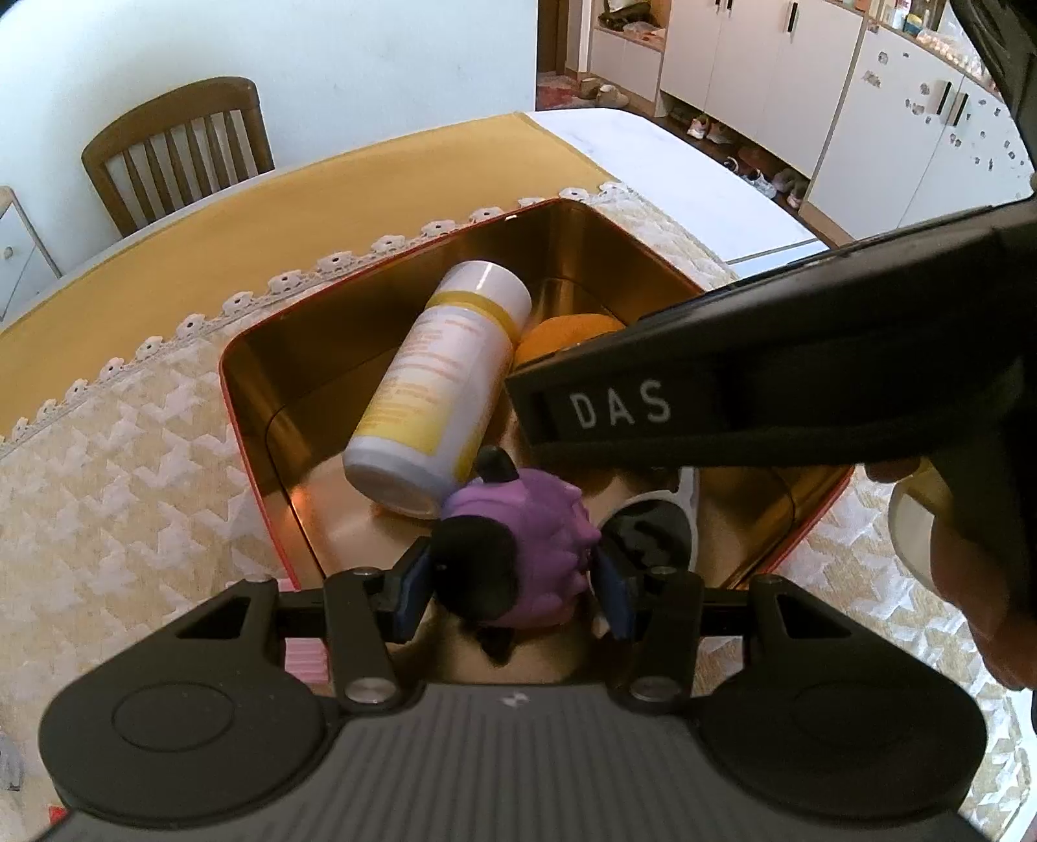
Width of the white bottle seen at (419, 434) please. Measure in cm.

4.2

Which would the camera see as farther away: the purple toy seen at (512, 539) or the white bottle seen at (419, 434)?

white bottle

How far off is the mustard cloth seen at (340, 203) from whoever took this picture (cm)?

32.1

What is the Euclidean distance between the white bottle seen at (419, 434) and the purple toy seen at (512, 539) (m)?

0.051

